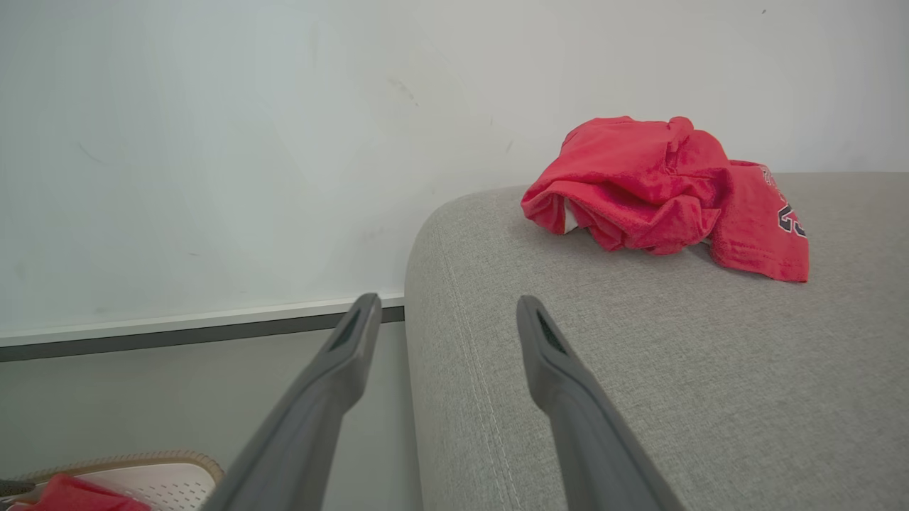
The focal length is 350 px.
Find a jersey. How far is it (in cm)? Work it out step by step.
Location: (638, 184)
Edges: (549, 166), (794, 210)
Span in pixels = √((794 - 549)² + (210 - 166)²) = 249 px
True span ≈ 18.9 cm
Distance from the camera = focal length × true span / span in pixels = 350 × 18.9 / 249 = 26.6 cm
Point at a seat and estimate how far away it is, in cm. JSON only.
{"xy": [709, 369], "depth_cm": 19.5}
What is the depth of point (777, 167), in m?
0.634
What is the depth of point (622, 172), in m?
0.252
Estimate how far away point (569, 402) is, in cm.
7.2
